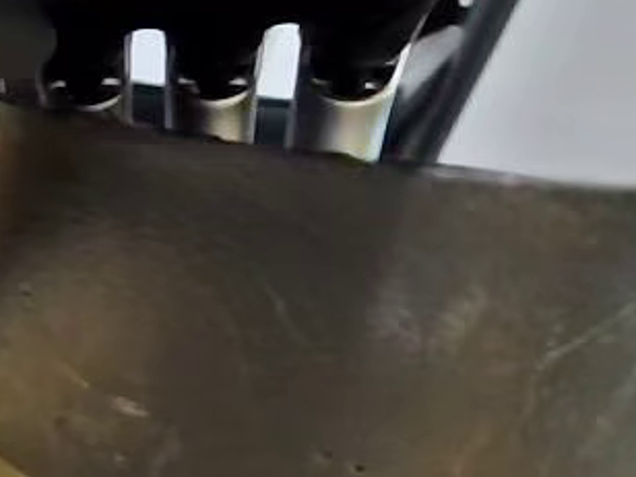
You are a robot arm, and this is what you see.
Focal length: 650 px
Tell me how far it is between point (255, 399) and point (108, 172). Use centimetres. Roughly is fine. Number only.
4
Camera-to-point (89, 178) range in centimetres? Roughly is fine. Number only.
8
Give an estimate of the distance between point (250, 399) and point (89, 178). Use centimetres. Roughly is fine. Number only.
4
